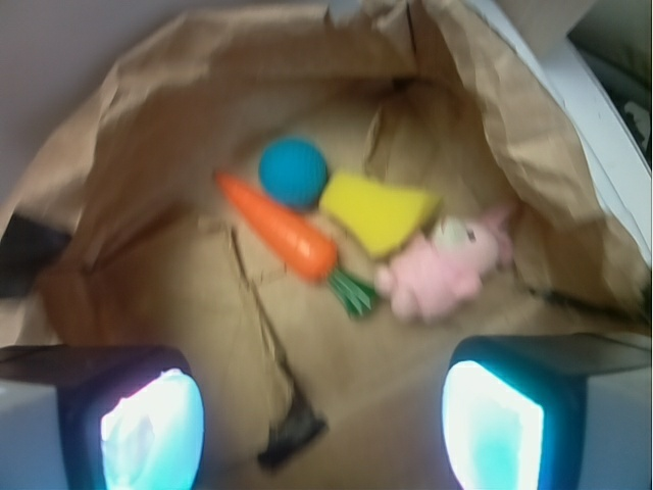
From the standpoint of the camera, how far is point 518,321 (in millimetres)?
191

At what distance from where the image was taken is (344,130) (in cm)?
21.1

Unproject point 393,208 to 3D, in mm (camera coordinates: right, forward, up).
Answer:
(44, 177, 22)

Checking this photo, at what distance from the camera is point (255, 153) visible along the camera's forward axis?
212 millimetres

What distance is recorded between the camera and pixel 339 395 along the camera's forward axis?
0.201m

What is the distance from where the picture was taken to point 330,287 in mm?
207

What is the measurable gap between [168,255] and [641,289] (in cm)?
22.5

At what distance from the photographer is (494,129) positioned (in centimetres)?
12.0

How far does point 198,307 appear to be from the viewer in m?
0.208

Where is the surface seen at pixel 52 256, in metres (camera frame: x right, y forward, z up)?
(-0.099, 0.124, -0.003)

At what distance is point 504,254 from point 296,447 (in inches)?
6.56

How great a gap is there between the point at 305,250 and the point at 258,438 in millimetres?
116

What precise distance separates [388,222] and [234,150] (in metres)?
0.106

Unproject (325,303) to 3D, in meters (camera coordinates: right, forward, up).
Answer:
(0.010, 0.207, -0.033)

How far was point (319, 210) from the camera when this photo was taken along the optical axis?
0.676ft

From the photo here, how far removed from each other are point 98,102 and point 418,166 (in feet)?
0.569

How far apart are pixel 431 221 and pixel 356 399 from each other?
114 mm

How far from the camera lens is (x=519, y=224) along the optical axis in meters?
0.190
